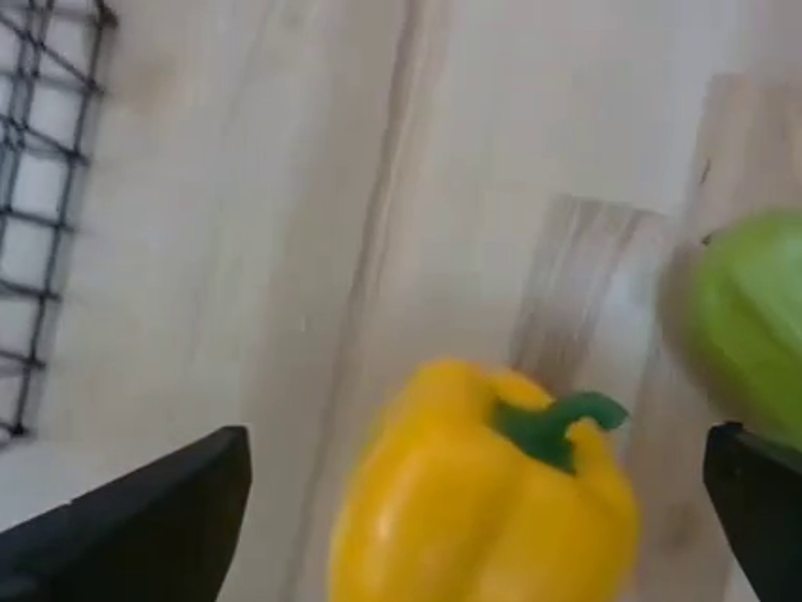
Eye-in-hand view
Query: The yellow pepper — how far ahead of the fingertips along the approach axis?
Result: 0.8 in
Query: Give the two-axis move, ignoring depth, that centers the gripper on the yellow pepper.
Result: Right by 0.1 in and down by 1.3 in
